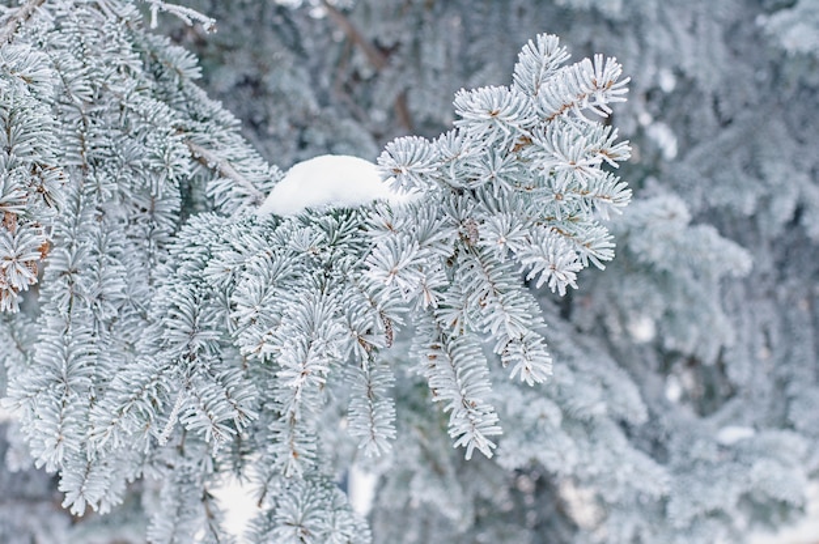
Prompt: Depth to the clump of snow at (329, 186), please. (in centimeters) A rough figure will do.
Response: 90 cm

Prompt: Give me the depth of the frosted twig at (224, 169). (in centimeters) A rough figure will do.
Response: 97 cm

